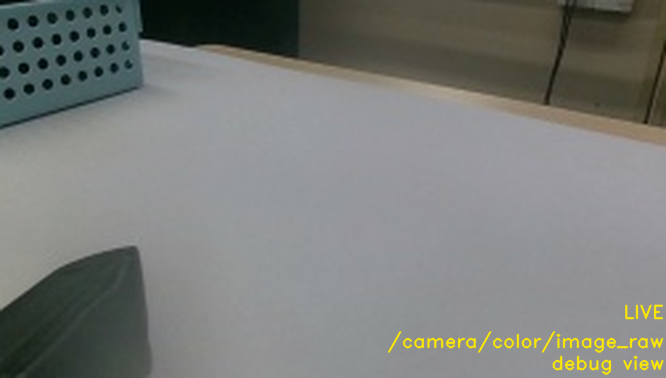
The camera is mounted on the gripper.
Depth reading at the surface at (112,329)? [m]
Roughly 0.076 metres
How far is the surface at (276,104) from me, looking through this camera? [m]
Roughly 0.486 metres
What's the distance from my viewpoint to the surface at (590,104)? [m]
Roughly 1.435 metres
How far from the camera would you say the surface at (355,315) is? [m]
Roughly 0.235 metres
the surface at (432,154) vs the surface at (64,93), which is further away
The surface at (64,93)
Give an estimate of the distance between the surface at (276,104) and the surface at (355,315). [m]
Roughly 0.284 metres
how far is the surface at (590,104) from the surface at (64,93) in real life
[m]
Roughly 1.304 metres
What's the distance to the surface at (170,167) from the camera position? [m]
Roughly 0.371 metres
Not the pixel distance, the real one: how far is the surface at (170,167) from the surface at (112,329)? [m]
Roughly 0.305 metres
